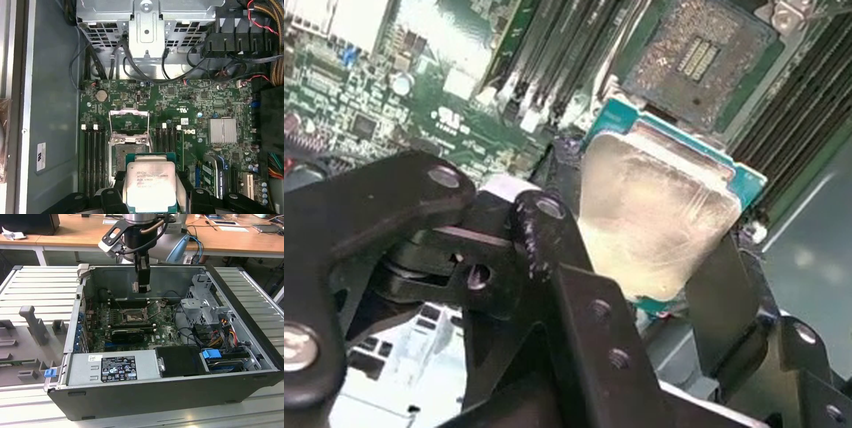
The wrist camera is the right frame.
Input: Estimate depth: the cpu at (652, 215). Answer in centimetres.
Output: 14.6 centimetres
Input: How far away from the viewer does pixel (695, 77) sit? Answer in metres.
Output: 0.282 metres
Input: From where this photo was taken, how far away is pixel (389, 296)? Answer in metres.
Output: 0.099 metres
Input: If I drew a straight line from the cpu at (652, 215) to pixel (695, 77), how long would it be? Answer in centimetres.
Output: 15.6 centimetres
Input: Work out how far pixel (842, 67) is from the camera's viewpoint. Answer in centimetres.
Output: 27.4 centimetres
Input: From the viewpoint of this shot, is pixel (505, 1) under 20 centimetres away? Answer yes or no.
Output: No
